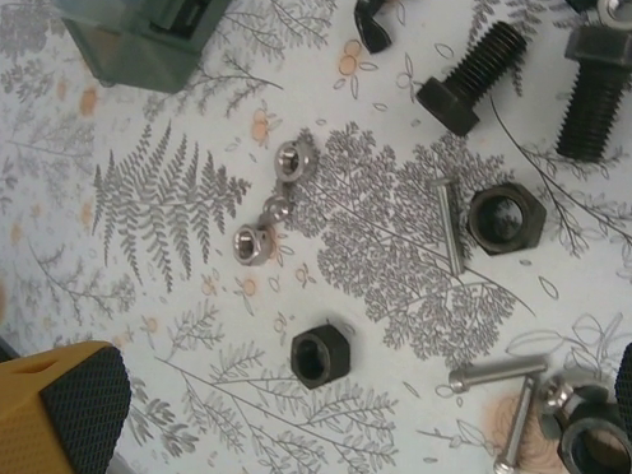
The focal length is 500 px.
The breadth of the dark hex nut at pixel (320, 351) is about 2.7 cm.
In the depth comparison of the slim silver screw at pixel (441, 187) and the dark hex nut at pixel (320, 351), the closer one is the slim silver screw.
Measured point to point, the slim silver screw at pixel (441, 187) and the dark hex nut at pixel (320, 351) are 9.4 cm apart.
